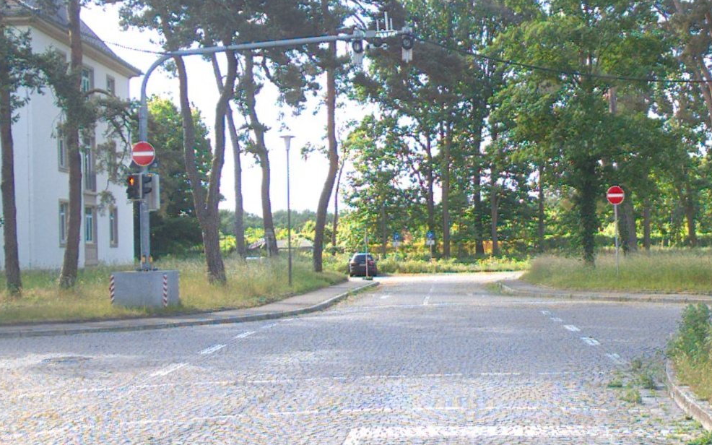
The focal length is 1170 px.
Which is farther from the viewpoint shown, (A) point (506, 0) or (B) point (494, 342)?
(A) point (506, 0)

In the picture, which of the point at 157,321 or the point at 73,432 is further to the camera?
the point at 157,321

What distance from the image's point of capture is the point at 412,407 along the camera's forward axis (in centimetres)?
1140

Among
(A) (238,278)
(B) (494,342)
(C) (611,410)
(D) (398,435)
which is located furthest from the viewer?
(A) (238,278)

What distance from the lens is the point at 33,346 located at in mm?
21464

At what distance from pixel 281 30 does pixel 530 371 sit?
20673mm

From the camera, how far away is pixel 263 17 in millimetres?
35440

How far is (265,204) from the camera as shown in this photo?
2618 inches

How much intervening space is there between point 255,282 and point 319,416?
26.5m

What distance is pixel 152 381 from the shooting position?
14.9 m

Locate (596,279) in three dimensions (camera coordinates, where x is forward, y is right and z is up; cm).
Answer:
(3906, 817, -183)

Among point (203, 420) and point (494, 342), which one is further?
point (494, 342)

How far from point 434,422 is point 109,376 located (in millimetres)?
6931

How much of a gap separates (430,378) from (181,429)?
397cm

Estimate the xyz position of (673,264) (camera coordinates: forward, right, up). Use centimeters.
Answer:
(3595, 997, -123)

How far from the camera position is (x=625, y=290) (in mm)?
36913

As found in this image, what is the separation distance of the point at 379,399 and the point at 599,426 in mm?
2741

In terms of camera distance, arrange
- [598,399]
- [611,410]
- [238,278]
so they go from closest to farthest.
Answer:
[611,410], [598,399], [238,278]

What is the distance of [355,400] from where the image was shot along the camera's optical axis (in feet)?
39.4

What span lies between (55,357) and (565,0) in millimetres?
30407

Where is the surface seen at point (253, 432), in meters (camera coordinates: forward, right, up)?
(10.26, -0.88, -1.74)

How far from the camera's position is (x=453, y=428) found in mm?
9896

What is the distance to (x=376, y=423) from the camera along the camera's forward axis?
10320mm
